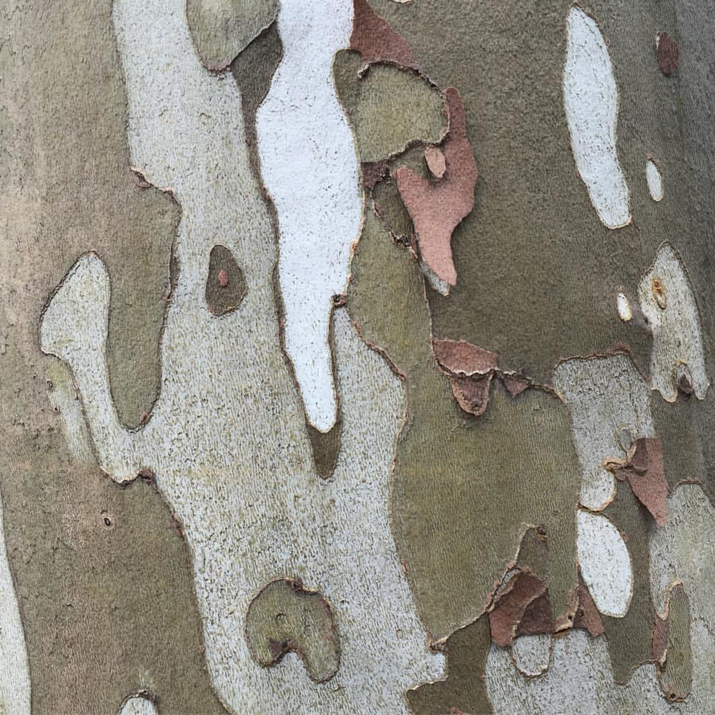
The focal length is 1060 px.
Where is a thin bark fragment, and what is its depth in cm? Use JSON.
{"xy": [443, 194], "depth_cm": 62.8}
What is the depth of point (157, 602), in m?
0.64
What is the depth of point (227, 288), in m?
0.63
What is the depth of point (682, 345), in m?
0.69
